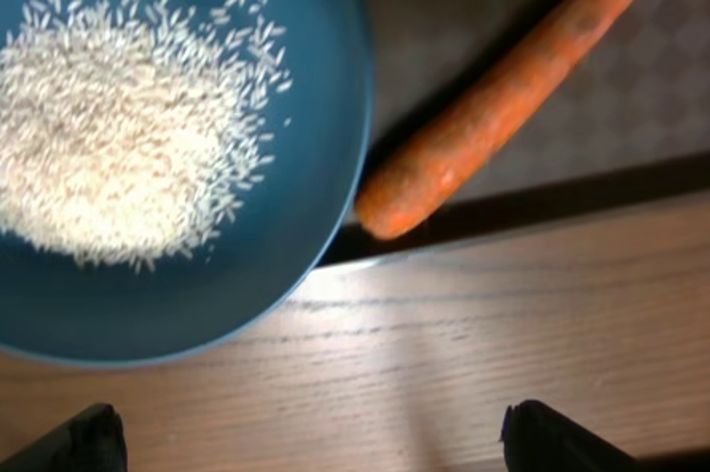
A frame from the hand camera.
Does the right half of the photo contain less or more of the brown serving tray at <680, 115> than the left half? Answer: more
After a pan to centre the brown serving tray at <680, 115> that stops halfway, on which side of centre does the brown serving tray at <680, 115> remain, right or left? Answer: right
